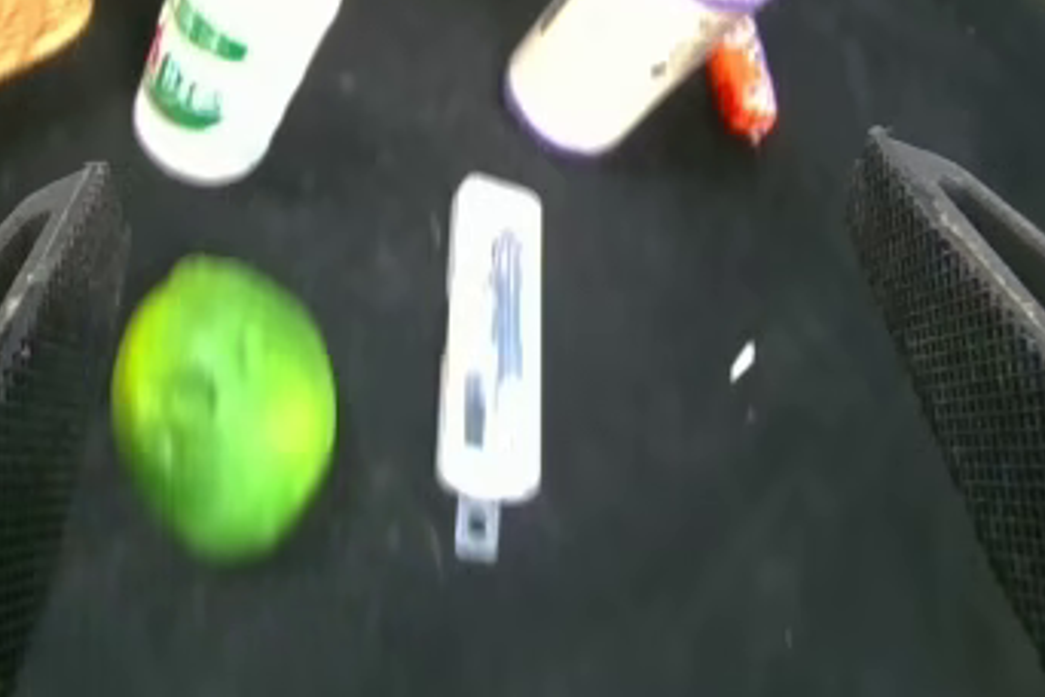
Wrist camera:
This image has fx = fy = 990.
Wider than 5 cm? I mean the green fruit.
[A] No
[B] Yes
B
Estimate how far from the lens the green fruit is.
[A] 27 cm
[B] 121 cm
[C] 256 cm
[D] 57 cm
A
